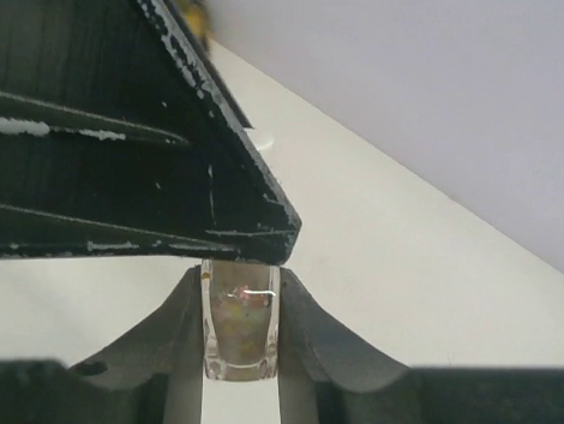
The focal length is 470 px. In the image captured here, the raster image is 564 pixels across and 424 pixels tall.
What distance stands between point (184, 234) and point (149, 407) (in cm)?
4.5

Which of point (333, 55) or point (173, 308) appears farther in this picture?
point (333, 55)

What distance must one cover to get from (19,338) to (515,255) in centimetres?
69.2

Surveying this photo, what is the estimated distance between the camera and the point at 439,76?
0.681 m

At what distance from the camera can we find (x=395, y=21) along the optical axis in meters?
0.670

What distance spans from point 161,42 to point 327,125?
0.733 metres

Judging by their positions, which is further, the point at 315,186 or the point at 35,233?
the point at 315,186

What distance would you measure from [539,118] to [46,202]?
2.257 ft

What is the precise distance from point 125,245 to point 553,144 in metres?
0.692

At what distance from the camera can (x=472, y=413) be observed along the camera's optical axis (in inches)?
1.29

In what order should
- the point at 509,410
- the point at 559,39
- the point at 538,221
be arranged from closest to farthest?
1. the point at 509,410
2. the point at 559,39
3. the point at 538,221

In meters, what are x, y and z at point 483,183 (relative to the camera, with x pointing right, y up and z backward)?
(0.305, 0.044, -0.738)

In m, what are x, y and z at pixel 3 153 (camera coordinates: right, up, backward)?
(-0.050, 0.011, -0.080)

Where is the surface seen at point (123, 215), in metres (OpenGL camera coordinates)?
(-0.032, -0.001, -0.093)

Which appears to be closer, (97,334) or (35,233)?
(35,233)

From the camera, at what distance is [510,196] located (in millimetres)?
728

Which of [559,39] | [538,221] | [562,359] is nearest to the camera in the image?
[559,39]

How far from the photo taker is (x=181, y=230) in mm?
98

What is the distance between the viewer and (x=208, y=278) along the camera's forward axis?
12.0 centimetres

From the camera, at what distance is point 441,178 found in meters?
0.773

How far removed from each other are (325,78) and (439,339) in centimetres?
43.8

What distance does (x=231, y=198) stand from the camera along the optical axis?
99 millimetres

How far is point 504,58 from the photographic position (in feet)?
2.054
